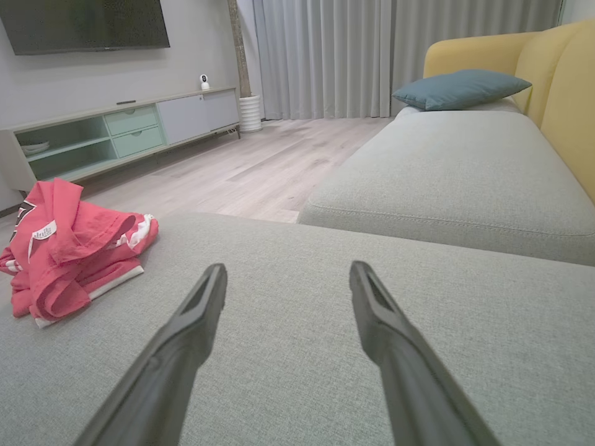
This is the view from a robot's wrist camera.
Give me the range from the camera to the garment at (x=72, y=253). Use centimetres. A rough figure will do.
That's 35 cm.
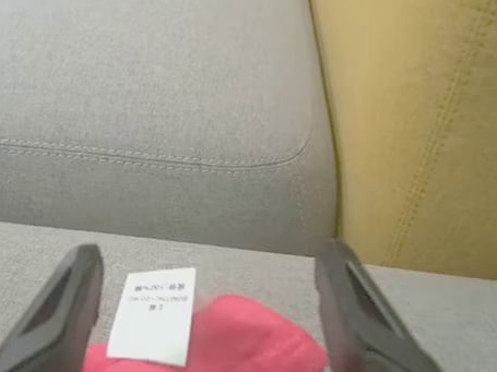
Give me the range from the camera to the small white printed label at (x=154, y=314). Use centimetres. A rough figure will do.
That's 17 cm.
